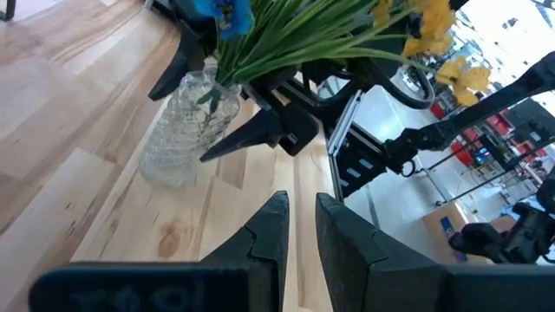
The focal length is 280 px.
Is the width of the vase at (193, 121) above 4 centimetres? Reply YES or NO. YES.
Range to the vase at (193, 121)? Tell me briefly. The depth of the vase at (193, 121) is 25.2 centimetres.
